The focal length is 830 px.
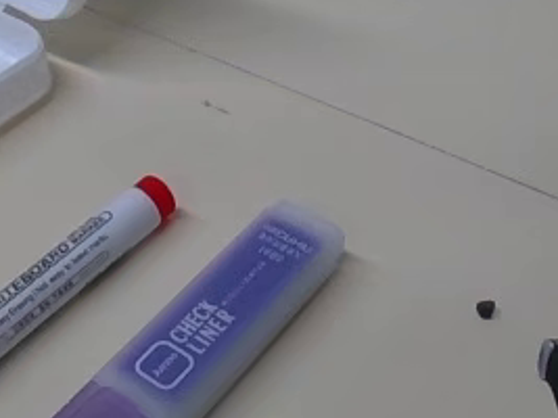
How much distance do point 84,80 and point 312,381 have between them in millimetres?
151

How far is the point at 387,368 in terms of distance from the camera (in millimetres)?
221

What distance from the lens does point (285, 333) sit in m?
0.23

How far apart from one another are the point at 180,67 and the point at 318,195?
83 millimetres

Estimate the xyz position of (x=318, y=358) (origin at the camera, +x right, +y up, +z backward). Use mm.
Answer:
(10, -40, -221)

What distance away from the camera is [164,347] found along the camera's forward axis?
0.20m

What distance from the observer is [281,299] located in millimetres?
217

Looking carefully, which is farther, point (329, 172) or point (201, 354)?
point (329, 172)

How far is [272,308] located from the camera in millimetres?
215

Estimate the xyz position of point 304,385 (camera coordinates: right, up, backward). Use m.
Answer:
(0.006, -0.046, -0.214)

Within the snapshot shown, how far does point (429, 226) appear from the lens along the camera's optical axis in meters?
0.26

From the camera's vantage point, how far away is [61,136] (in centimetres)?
28.0

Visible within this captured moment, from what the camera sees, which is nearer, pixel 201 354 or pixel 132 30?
pixel 201 354

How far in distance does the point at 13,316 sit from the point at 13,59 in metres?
0.12

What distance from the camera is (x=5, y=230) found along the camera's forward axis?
0.810ft

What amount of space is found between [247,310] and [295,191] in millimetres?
69

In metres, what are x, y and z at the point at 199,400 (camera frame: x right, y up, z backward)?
(-0.019, -0.046, -0.194)

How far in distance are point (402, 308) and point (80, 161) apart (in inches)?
4.52

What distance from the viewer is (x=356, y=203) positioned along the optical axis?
26.7 centimetres

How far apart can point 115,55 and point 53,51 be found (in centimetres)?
2.4
